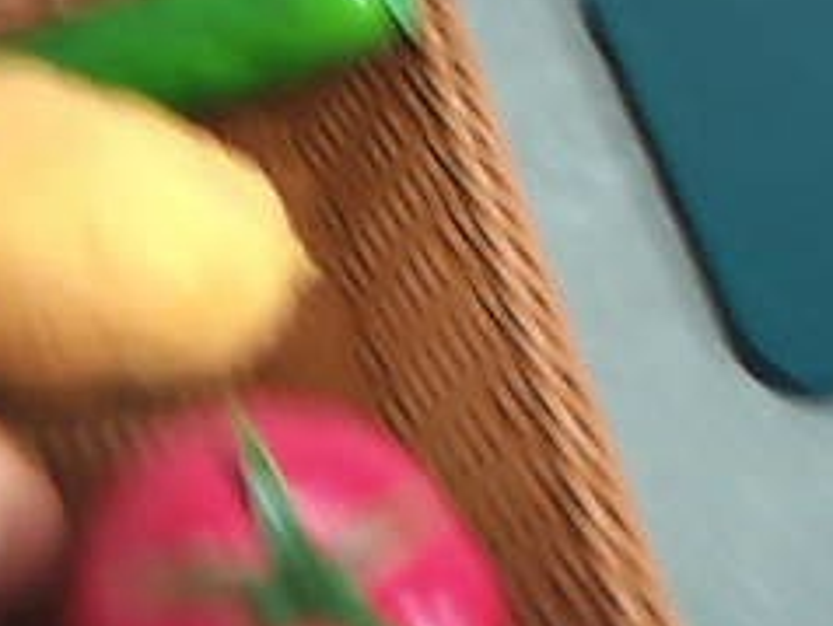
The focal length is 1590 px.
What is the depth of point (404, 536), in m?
0.282
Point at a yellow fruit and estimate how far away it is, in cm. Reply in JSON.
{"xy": [26, 222], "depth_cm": 31.0}
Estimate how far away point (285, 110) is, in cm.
41.3
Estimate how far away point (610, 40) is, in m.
0.459
